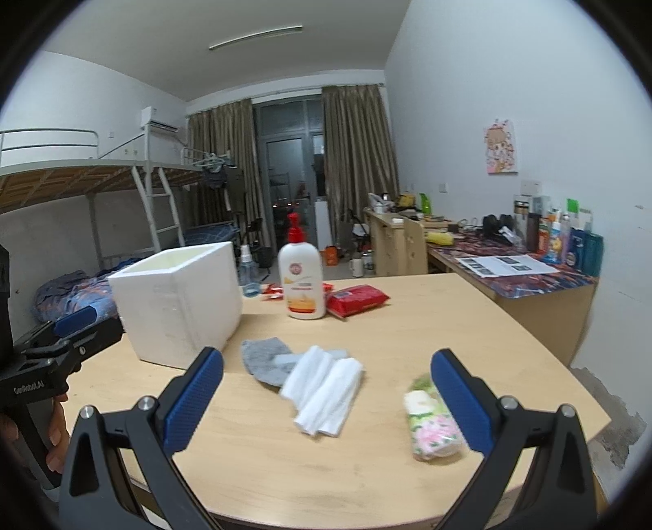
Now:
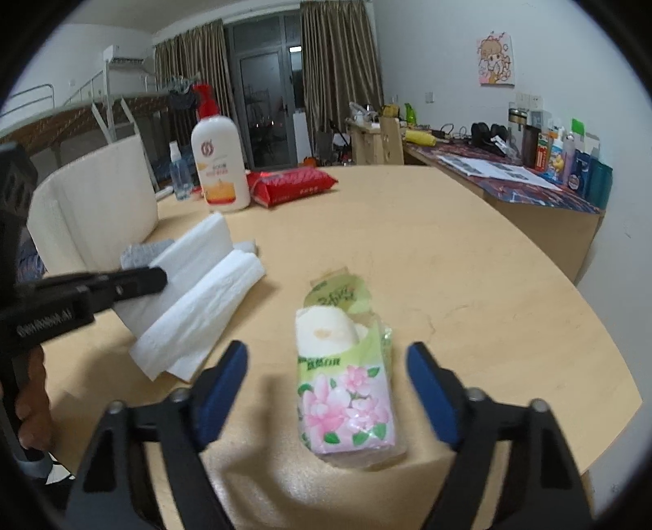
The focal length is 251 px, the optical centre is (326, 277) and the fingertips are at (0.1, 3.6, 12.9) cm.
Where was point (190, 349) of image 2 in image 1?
[331, 415]
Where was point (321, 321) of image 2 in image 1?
[419, 397]
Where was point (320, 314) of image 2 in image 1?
[418, 394]
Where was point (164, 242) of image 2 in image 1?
[270, 340]
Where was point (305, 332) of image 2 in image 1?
[412, 403]
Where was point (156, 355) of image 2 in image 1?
[313, 420]
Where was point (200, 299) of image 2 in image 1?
[332, 385]
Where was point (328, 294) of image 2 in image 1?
[419, 385]
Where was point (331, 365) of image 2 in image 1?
[429, 415]
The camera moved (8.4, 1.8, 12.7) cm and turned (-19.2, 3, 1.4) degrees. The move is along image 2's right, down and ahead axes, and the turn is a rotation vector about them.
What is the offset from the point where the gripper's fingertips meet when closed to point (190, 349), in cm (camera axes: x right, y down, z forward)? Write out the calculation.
Match in image 1: (331, 415)
Lens distortion: too large to triangulate
Depth ≈ 14.1 cm
Right of the camera ≈ -8.9 cm
Down from the camera ≈ 4.7 cm
From the fingertips = (right, down, depth) - fingertips = (-8.9, 4.7, 14.1) - (0.1, 3.6, 12.9) = (-9.0, 1.1, 1.2) cm
Between the fingers? no
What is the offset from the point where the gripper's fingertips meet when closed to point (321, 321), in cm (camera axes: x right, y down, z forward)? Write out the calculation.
Match in image 1: (419, 397)
Lens distortion: too large to triangulate
Depth ≈ 12.0 cm
Right of the camera = (x - centre x) * depth / focal length = (321 - 326) * 12.0 / 251 = -0.2 cm
Down from the camera = (y - centre y) * depth / focal length = (321 - 277) * 12.0 / 251 = 2.1 cm
From the fingertips = (right, down, depth) - fingertips = (-0.2, 2.1, 12.0) - (0.1, 3.6, 12.9) = (-0.3, -1.5, -0.9) cm
Between the fingers? maybe
